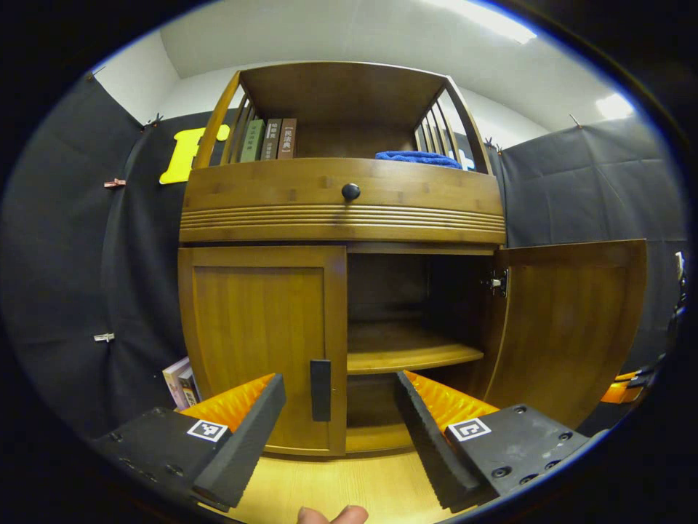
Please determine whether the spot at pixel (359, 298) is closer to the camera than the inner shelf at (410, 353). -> No
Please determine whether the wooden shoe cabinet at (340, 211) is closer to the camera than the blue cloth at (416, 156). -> Yes
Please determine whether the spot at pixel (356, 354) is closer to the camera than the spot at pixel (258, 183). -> No
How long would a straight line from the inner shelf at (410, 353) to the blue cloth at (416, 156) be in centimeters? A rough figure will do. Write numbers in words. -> Forty-five centimetres
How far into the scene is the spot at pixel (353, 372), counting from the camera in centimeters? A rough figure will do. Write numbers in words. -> Thirty-five centimetres
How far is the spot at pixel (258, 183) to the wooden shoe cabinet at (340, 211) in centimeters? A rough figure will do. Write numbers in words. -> Fourteen centimetres
